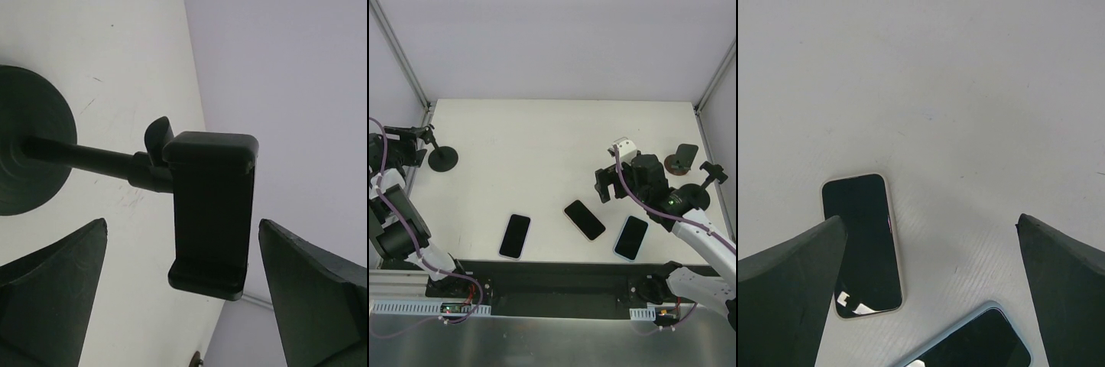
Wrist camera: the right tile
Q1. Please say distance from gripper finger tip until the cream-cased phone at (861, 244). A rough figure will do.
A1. 19 cm

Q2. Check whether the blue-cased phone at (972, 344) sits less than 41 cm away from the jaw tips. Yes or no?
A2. yes

